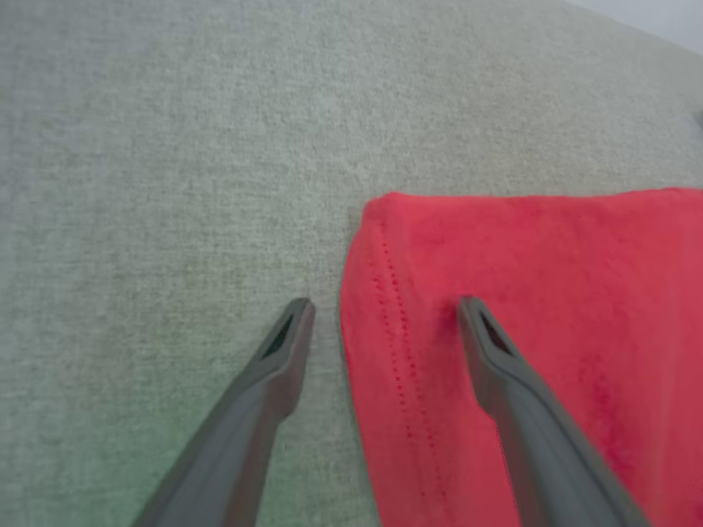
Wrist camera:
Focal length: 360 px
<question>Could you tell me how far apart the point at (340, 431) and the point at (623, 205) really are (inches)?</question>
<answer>~5.8 in</answer>
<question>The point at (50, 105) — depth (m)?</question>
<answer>~0.109 m</answer>
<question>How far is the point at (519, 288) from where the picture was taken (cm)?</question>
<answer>~11.9 cm</answer>
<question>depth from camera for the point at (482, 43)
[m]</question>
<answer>~0.176 m</answer>
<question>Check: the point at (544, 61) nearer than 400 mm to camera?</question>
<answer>Yes</answer>
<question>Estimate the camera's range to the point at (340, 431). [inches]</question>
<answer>~3.8 in</answer>
